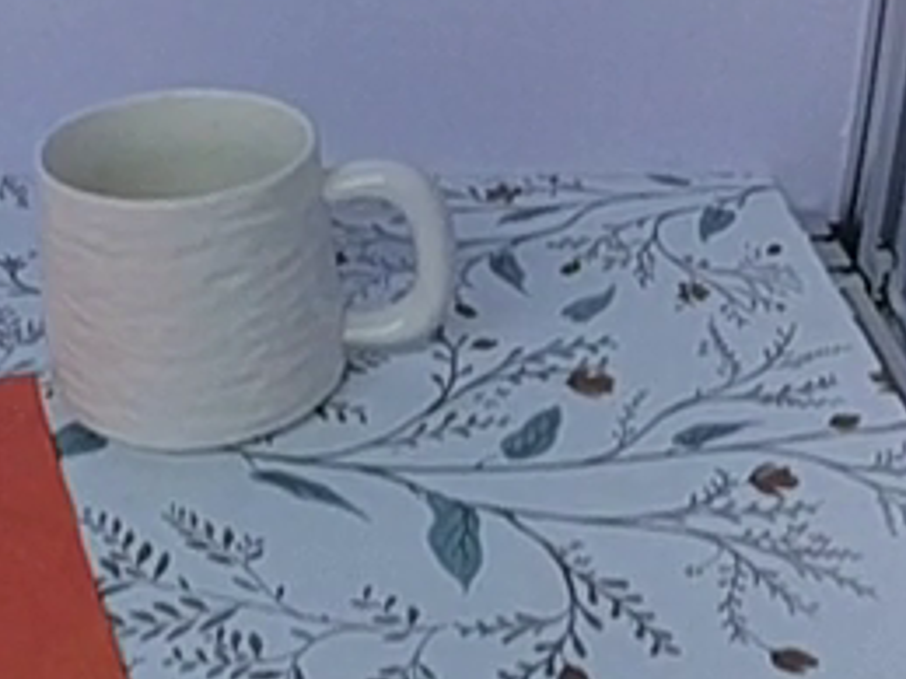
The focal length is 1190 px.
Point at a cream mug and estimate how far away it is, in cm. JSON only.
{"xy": [194, 260], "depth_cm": 32.5}
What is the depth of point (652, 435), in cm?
36.9
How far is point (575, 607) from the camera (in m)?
0.301
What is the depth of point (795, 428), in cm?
37.3
